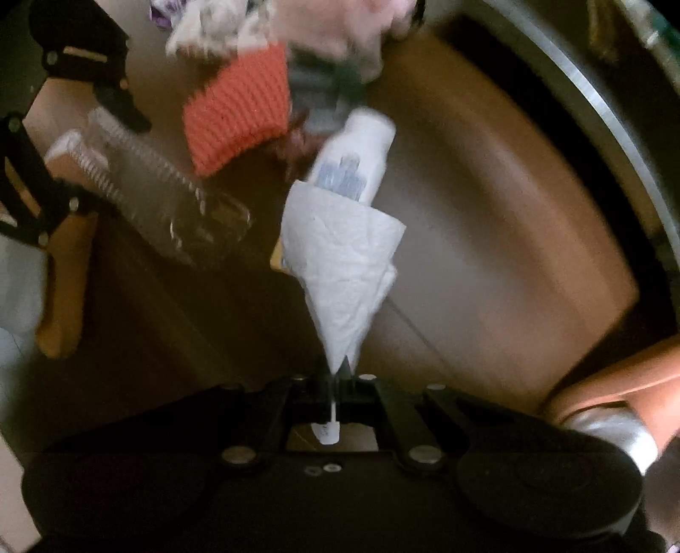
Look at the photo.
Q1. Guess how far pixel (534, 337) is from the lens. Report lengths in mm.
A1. 238 mm

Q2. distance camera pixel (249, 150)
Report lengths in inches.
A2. 9.2 in

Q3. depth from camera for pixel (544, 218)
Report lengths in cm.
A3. 23.1 cm

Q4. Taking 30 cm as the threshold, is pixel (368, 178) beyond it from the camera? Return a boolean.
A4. false

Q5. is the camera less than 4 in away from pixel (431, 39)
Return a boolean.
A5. false

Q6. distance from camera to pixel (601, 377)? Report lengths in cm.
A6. 21.2 cm

